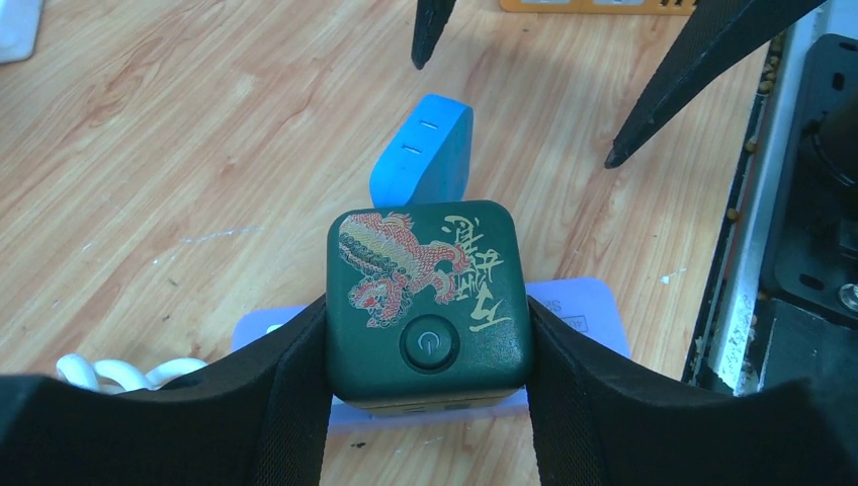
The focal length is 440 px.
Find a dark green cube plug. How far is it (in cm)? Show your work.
Pixel: (430, 353)
Edge pixels: (327, 316), (526, 299)
Size in the image = √((526 - 327)² + (316 - 299)²) = 200 px
Real size ≈ 5.2 cm
Depth = focal length · real size / size in the image = 440 · 5.2 / 200 = 11.4 cm
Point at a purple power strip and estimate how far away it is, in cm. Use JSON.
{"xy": [576, 298], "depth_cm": 18.1}
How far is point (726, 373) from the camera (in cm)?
19.8
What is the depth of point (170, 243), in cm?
23.1
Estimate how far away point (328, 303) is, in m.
0.115
